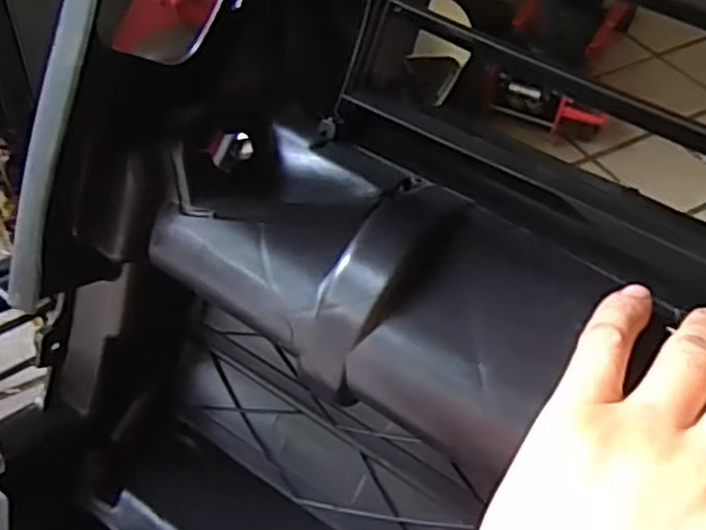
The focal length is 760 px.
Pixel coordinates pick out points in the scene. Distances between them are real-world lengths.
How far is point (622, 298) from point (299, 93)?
212mm

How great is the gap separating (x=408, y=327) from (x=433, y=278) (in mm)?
24

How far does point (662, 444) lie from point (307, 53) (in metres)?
0.28

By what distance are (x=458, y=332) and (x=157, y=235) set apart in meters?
0.14

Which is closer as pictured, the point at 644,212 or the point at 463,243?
the point at 463,243

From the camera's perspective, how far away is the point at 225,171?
36.0 cm

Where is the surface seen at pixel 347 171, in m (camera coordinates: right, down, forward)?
(-0.003, -0.046, 0.376)

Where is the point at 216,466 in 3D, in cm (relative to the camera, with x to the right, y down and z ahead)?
(-9.4, 13.7, 52.5)

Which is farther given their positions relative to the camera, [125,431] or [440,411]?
[125,431]

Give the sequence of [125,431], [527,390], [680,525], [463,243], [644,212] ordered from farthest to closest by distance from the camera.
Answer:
[125,431]
[644,212]
[463,243]
[527,390]
[680,525]

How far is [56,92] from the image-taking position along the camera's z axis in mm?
295

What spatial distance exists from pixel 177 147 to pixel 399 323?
12.8 cm

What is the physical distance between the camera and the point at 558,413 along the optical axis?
0.28 metres

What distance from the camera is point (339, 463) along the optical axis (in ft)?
1.55

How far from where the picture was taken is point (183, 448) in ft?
1.71

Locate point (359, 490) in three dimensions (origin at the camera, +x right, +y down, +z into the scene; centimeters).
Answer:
(0.3, 13.6, 47.1)

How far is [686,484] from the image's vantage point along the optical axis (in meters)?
0.25

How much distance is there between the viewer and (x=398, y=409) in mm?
325

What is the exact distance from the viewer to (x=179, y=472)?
0.52 meters

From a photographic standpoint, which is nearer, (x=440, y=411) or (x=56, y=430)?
(x=440, y=411)

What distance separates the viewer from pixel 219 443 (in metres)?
0.52

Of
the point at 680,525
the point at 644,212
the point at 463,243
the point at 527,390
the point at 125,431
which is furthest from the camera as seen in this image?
the point at 125,431

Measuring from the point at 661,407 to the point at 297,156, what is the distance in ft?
0.67
